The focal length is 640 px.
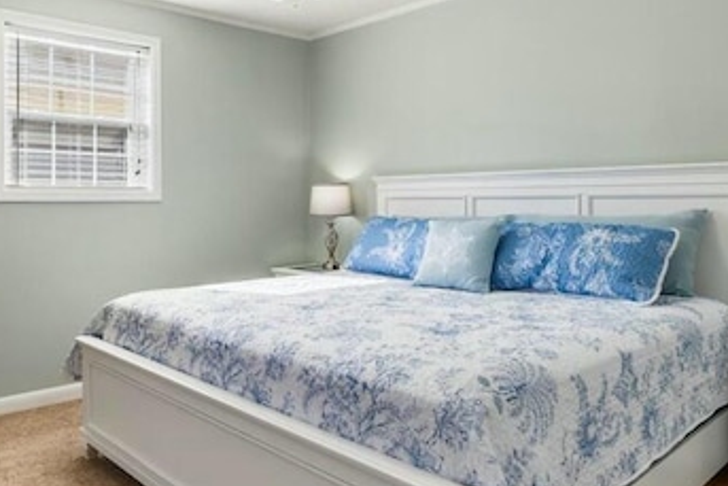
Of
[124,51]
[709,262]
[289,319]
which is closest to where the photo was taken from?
[289,319]

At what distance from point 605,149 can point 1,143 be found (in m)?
3.20

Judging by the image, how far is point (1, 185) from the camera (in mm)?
3201

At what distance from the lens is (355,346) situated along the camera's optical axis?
1.92 meters

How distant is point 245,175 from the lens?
443cm

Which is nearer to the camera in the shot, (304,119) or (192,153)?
(192,153)

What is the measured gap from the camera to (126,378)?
2.49m

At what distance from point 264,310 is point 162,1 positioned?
2446 mm

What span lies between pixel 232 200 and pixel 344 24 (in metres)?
1.53

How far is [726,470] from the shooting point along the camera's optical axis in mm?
3066

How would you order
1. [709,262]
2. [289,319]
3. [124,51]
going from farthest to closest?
1. [124,51]
2. [709,262]
3. [289,319]

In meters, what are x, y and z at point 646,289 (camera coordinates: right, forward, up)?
(1.10, 2.74, -0.17)

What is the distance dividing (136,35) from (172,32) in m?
0.27

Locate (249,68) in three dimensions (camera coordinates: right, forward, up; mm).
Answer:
(-833, 4418, 1256)

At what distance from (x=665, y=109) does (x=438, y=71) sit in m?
1.36

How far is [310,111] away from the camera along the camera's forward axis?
485cm

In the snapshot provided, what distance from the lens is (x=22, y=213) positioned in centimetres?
331

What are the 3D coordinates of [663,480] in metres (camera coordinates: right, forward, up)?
(0.94, 2.26, -0.75)

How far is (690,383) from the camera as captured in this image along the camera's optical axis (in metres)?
2.45

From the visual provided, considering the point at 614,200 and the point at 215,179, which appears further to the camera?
the point at 215,179

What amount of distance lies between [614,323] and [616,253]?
62 cm

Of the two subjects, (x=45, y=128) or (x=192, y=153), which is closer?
(x=45, y=128)

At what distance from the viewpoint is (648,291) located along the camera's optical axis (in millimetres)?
2736
